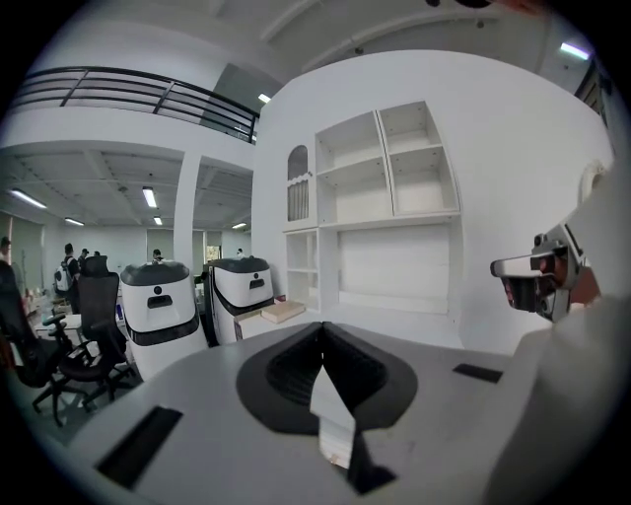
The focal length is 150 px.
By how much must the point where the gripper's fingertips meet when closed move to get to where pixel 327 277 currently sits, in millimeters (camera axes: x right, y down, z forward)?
(48, 112, 789)

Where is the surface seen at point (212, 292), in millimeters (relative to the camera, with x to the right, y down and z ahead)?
(-964, 380, 1157)

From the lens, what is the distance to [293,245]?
1.02 metres

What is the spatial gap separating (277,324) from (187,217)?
1582 mm

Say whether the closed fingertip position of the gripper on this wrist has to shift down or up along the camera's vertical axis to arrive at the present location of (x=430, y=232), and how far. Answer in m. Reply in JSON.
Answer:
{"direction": "up", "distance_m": 0.158}

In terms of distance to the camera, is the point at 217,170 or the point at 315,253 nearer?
the point at 315,253

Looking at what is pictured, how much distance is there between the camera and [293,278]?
3.354 feet

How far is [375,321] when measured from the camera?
0.70 metres

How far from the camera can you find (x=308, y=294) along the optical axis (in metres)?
1.14

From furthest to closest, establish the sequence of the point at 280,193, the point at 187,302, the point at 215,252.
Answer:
1. the point at 215,252
2. the point at 280,193
3. the point at 187,302

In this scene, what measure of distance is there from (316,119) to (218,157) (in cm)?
131.5

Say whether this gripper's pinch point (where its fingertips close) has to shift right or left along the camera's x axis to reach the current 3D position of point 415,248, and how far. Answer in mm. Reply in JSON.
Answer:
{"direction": "right", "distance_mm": 557}

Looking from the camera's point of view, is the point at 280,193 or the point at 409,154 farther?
the point at 280,193

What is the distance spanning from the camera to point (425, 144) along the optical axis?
0.68m

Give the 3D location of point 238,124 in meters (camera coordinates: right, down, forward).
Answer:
(-1.333, -2.087, 1.842)

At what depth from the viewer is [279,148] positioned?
60.15 inches

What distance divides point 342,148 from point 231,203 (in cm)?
337.6

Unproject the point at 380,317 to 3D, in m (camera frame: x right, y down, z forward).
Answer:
(0.334, 0.363, 0.739)

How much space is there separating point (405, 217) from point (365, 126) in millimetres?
653

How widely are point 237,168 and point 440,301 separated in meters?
2.58

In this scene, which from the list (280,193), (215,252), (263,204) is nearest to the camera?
(280,193)

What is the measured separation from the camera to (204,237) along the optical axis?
4.57 meters

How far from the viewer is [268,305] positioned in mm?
1358

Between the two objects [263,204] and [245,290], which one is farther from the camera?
[263,204]

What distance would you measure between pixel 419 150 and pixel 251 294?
151.9 centimetres

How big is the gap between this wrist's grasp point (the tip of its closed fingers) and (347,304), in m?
0.93

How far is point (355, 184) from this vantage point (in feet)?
3.12
